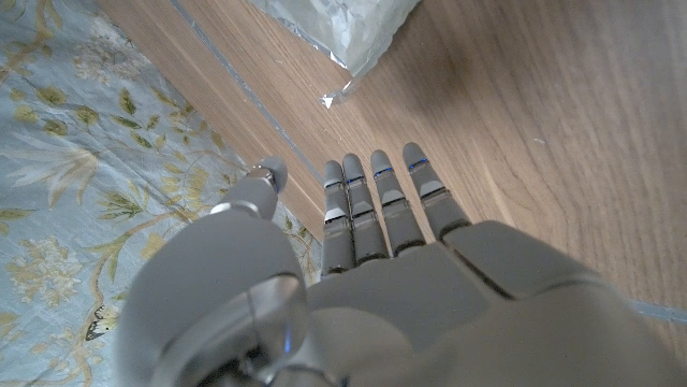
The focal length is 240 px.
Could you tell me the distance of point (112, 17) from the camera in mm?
452

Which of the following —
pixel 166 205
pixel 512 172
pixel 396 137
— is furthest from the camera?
pixel 166 205

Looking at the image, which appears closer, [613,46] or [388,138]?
[613,46]

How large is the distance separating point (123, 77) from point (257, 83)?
0.344 m

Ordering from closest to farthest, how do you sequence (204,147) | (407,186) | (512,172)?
1. (512,172)
2. (407,186)
3. (204,147)

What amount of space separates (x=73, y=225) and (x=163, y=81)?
0.294 m

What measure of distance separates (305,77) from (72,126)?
1.437 ft

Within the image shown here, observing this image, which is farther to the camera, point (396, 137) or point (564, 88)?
point (396, 137)

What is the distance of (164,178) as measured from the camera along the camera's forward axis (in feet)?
1.504

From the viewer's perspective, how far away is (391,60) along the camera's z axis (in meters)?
0.180

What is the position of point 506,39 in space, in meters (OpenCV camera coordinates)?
(0.093, -0.081, 0.132)

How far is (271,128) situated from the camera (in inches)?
14.70

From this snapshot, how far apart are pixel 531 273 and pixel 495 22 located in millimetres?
134

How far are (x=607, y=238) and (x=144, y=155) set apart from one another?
2.067 feet

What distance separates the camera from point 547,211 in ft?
0.615

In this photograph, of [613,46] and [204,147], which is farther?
[204,147]

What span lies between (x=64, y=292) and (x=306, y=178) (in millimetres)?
396

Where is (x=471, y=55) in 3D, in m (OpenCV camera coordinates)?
(0.082, -0.082, 0.147)

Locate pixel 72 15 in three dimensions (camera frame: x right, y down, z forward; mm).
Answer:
(-476, -303, 429)

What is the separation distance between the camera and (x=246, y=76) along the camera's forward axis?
1.031 feet

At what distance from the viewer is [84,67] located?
0.424 meters

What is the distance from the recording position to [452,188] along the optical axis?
23.2 centimetres

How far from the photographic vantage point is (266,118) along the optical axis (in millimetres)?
359
